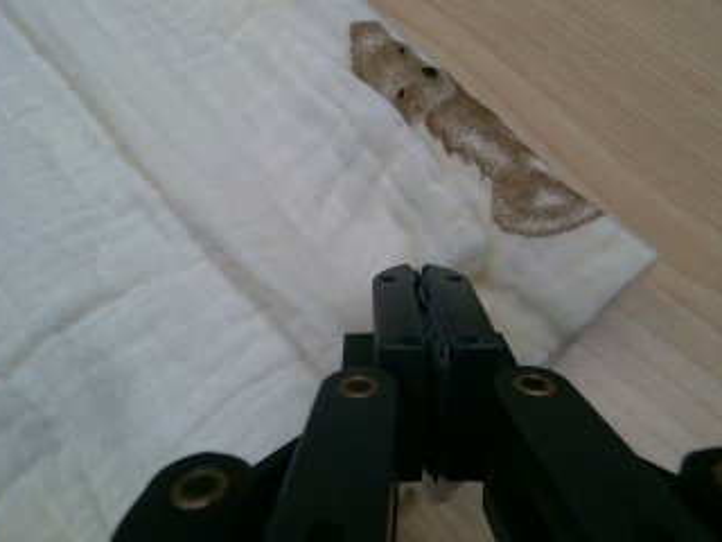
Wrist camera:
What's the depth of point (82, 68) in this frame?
Its depth is about 0.150 m.
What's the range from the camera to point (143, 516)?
0.052 m.
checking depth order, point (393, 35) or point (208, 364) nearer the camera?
It's point (208, 364).
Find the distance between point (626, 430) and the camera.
It's about 0.107 m away.
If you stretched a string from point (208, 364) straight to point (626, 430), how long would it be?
Close to 0.091 m.
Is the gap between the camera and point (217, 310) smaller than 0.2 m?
yes
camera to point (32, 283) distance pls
About 0.102 m.
